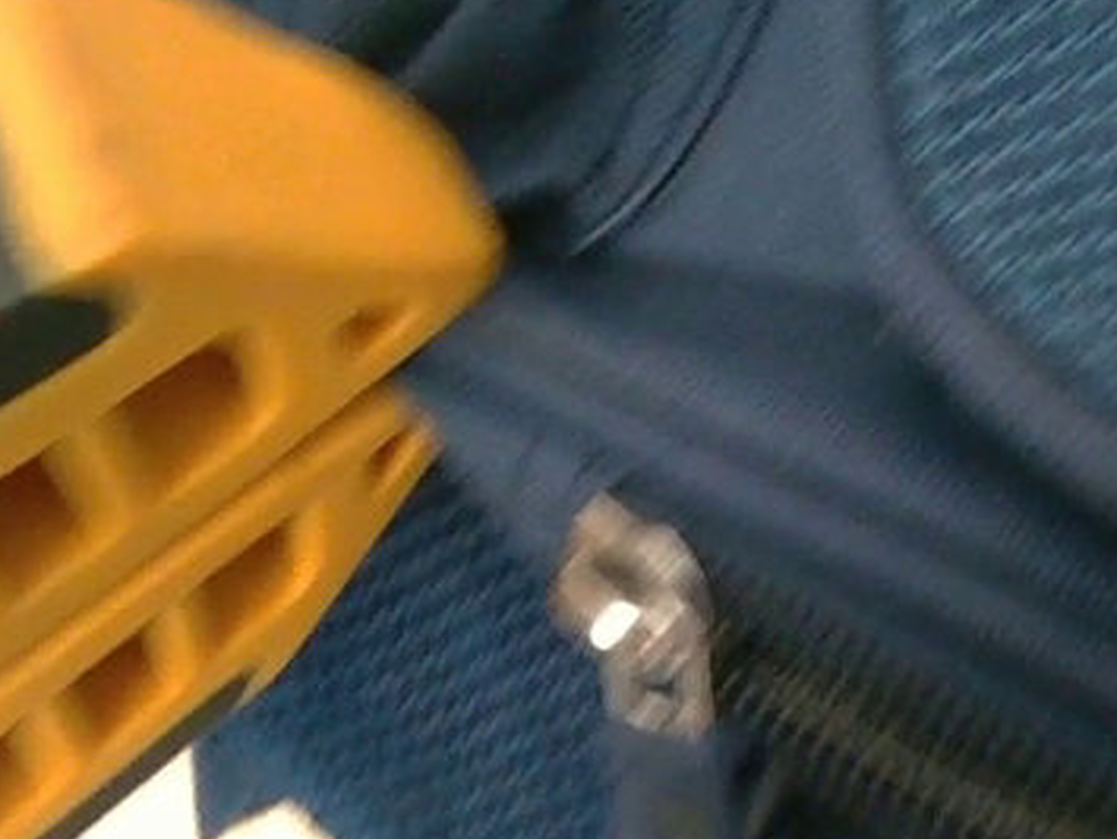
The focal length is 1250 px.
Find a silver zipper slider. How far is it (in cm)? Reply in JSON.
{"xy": [632, 594], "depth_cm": 9.1}
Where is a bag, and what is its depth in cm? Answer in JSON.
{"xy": [1102, 386], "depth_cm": 8.7}
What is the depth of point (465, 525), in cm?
12.1
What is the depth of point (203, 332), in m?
0.070
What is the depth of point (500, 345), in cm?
9.4
